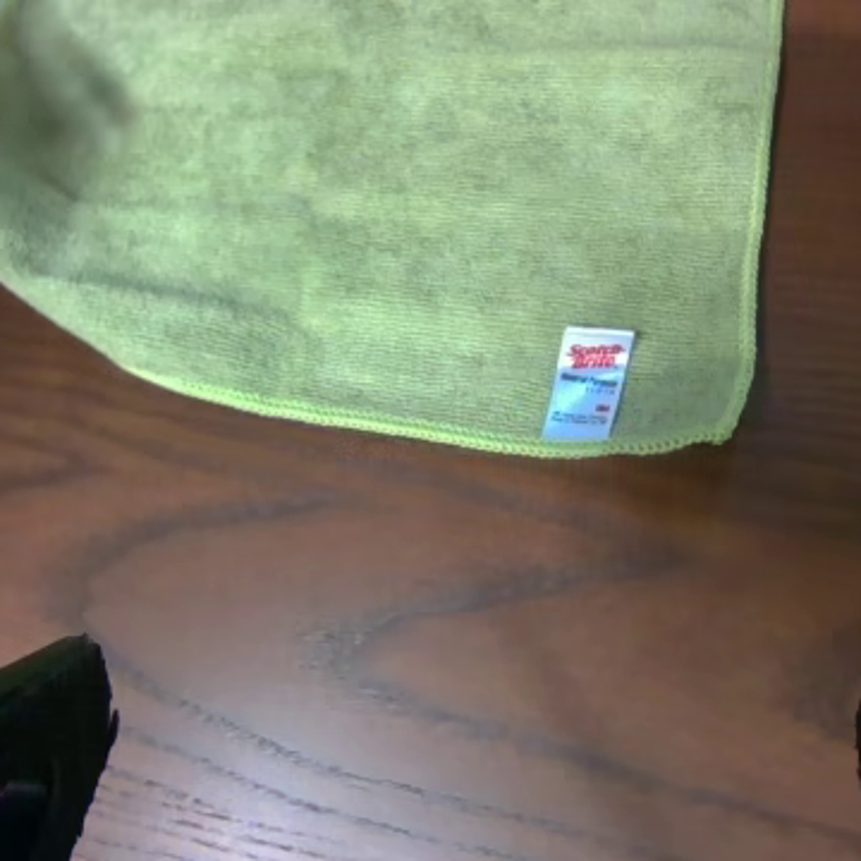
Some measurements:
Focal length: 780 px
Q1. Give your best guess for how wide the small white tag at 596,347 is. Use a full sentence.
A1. In reality, the small white tag at 596,347 is 19 millimeters wide.

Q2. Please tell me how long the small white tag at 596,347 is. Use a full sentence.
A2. The longest side of the small white tag at 596,347 is approximately 36 millimeters.

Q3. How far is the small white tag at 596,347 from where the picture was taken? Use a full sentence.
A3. The small white tag at 596,347 sits 238 millimeters from the camera.

